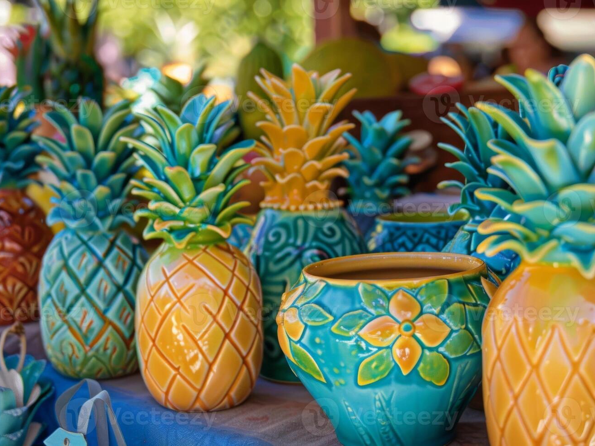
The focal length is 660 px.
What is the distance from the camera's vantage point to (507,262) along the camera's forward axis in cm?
79

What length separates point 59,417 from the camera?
0.87 m

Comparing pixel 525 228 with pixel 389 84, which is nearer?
pixel 525 228

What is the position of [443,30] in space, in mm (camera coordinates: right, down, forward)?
(1292, -1706, 5893)

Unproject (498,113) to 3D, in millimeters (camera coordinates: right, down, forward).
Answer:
(181, -98, 598)

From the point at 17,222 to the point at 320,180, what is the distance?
22.3 inches

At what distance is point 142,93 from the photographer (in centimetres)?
134

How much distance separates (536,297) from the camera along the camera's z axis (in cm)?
58

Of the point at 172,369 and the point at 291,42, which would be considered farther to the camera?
the point at 291,42

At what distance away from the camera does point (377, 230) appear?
3.35ft

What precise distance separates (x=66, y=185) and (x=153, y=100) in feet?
1.38

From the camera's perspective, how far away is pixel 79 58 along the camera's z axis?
4.48 ft

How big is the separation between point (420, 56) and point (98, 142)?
1.40 metres

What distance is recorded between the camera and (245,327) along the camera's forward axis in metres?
0.83

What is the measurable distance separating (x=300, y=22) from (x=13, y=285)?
482cm

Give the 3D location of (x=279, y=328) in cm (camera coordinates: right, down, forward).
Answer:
(-2, 12, 73)

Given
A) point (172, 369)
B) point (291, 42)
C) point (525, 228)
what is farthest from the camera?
point (291, 42)

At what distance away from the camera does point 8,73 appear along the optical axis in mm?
5235

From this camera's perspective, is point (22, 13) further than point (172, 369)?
Yes

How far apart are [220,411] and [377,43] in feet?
5.61

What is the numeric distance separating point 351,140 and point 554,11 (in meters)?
4.73

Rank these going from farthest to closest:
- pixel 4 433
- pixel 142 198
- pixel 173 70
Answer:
pixel 173 70, pixel 142 198, pixel 4 433

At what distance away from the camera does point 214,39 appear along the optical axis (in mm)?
5985
